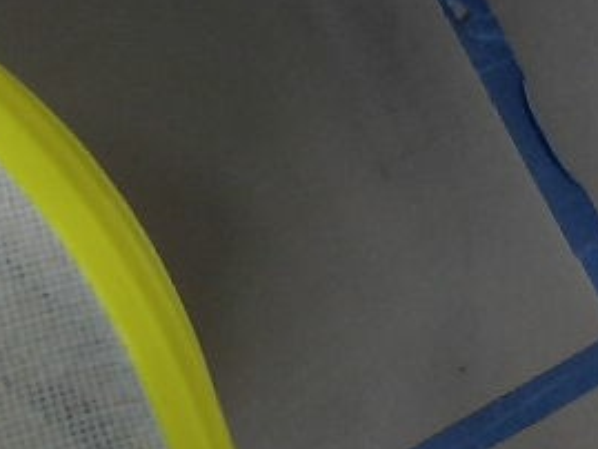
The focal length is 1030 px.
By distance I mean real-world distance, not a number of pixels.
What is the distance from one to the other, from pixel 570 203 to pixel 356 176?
0.053 m

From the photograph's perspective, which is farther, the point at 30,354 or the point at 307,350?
the point at 307,350

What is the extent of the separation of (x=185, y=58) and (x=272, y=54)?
0.020 meters

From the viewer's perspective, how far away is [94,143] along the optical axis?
0.781 ft

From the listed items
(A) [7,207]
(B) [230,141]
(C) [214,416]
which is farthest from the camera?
(B) [230,141]

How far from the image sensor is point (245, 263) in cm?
24.7

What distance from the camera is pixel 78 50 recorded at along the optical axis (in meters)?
0.236

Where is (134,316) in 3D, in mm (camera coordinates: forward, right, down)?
(117, -19, 11)

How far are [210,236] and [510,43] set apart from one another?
8.5 cm

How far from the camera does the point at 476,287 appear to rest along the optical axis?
25.9cm

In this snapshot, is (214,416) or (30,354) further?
(30,354)

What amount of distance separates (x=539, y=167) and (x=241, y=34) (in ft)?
0.259

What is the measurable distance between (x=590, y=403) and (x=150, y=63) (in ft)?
0.447

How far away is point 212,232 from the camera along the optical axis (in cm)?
24.5

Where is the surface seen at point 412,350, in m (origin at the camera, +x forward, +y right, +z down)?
(0.256, 0.027, 0.030)

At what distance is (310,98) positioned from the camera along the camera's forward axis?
0.812 feet

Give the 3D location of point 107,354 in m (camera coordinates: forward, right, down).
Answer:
(0.152, -0.028, 0.019)

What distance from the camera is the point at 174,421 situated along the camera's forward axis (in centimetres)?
12.0

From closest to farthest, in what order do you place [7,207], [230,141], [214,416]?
[214,416], [7,207], [230,141]

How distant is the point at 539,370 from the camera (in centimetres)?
26.3

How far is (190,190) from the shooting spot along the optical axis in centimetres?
24.3

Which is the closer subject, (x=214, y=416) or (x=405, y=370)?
(x=214, y=416)

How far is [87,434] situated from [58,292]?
23 mm
